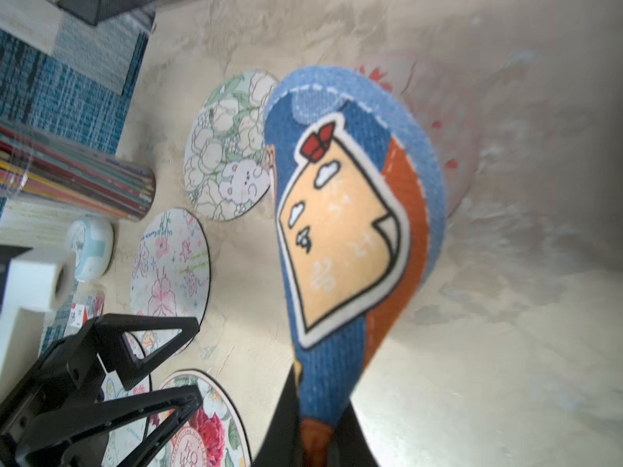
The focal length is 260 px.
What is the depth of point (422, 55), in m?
0.229
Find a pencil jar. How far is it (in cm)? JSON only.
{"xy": [5, 158], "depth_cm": 27.4}
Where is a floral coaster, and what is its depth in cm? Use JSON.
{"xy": [226, 167], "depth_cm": 33.1}
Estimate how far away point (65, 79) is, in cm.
47.6
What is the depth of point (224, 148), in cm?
33.8
